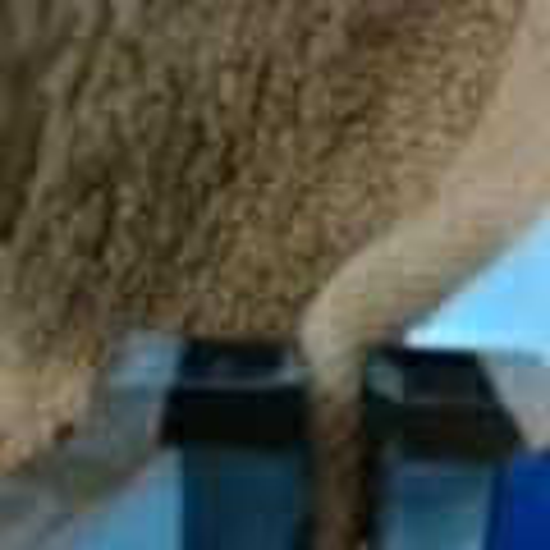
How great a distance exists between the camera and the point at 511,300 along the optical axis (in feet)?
0.391

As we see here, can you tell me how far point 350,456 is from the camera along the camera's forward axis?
0.283 feet

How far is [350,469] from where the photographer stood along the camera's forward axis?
8.7 centimetres

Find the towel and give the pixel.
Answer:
(254, 171)

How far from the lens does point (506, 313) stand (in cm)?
12.0

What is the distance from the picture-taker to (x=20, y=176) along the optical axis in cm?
10.2

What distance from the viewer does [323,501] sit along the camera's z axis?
0.088 meters

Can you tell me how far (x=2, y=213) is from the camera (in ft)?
0.346
